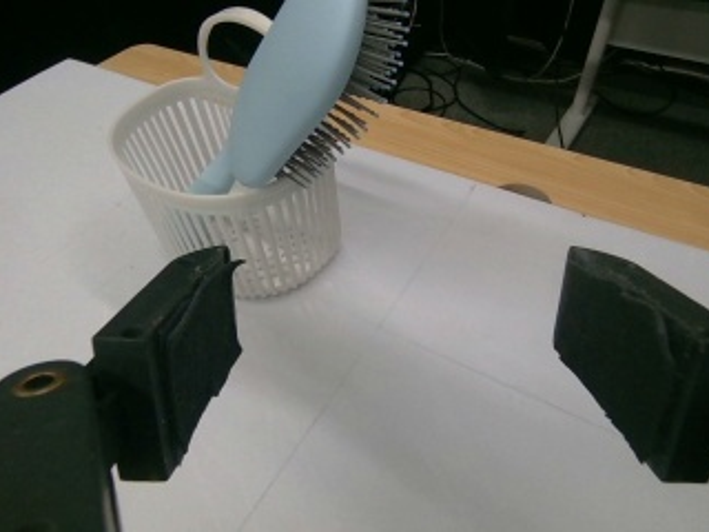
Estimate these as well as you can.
Query: Quick one: depth of the brush at (304, 85)? Round it. Say it as you would aloud.
Result: Eighteen centimetres
Query: Calculate the distance from the basket at (238, 222) to the brush at (304, 85). Round it. Say it as you would aloud.
Result: Nine centimetres
Query: camera to the basket at (238, 222) distance pls
Round it. Say it as you would aloud.
Result: Twenty-five centimetres
Query: How far apart are the surface at (652, 162) and the surface at (510, 355) in real space, point to point? Round it. Say it as you would aloud.
Result: One hundred forty-five centimetres
Query: Is the surface at (636, 375) less than 14 centimetres out from the lens? Return a boolean.
Result: True
Query: Tell me by how much the surface at (652, 162) is farther from the camera than the surface at (574, 335). Round it. Say it as you would aloud.
Result: One hundred thirty-two centimetres
